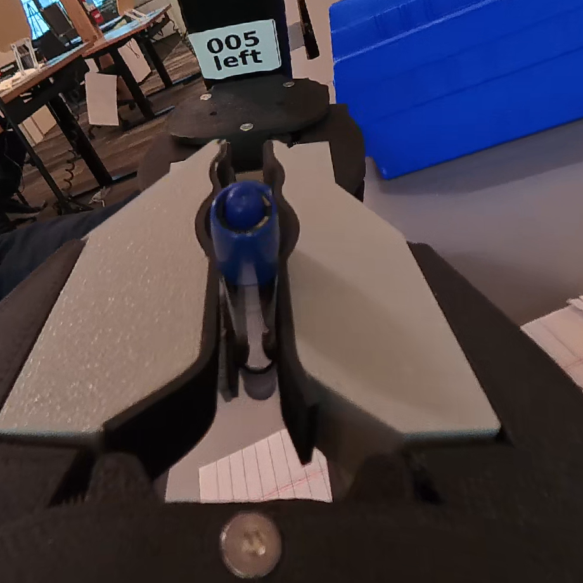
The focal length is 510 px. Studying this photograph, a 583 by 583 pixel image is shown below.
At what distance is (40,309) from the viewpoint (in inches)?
3.13

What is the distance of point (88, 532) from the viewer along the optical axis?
0.06m

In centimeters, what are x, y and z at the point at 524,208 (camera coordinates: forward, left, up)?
(29.9, -13.1, 5.2)

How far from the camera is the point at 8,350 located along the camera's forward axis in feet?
0.24

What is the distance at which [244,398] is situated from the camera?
27.0 centimetres

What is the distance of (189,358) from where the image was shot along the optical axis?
0.246 ft

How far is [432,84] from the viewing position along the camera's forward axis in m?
0.32

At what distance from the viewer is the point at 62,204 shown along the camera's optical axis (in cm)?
207.4

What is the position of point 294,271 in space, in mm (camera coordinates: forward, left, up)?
(90, 0, 5)

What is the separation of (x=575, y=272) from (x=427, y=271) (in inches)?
7.56

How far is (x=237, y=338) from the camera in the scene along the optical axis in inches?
5.15

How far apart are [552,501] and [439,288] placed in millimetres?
34

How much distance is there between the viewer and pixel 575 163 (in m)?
0.31

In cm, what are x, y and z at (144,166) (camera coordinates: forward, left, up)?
(20.1, 6.2, 5.3)
